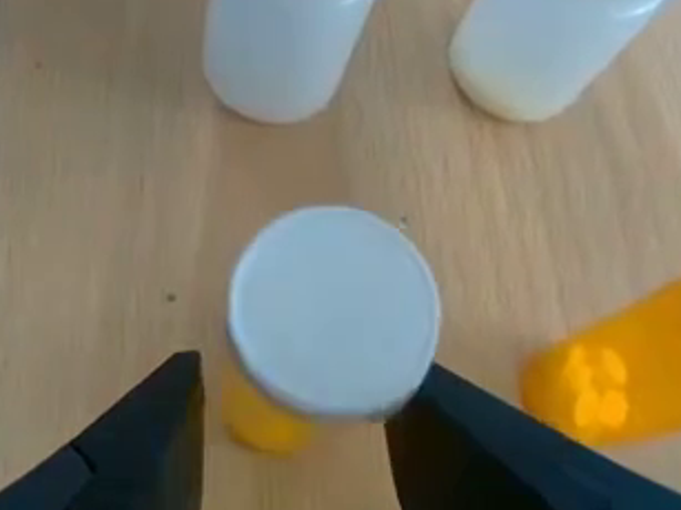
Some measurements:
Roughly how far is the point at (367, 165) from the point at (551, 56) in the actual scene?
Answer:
4.5 cm.
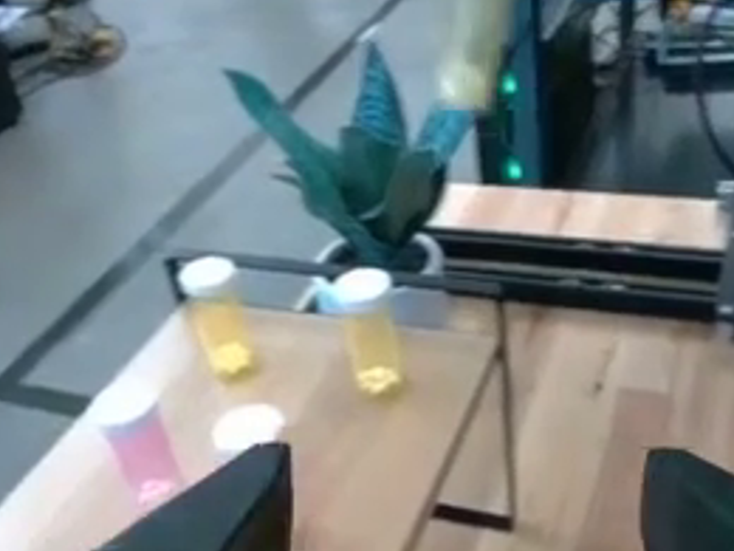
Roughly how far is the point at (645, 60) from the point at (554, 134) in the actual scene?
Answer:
78.4 cm.
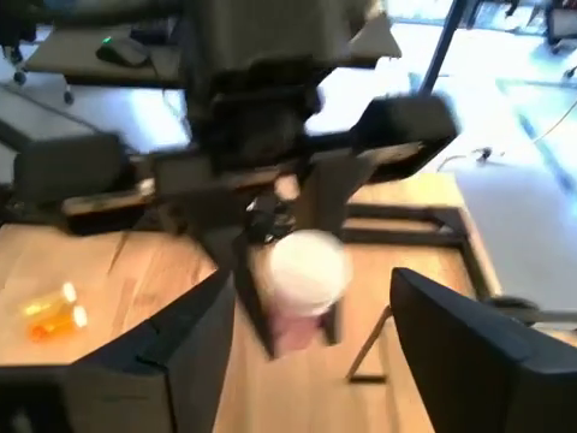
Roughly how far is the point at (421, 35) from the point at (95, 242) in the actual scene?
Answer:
329.2 cm.
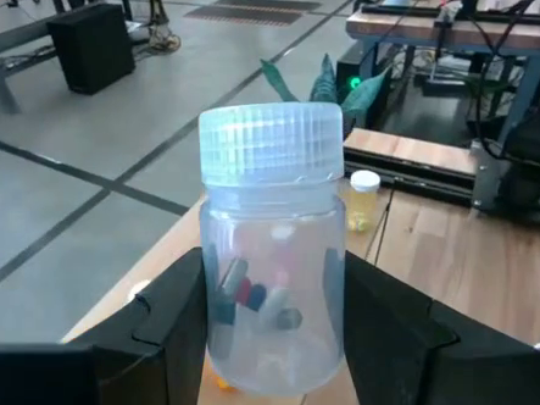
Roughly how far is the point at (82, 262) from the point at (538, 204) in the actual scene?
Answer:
167.8 cm.
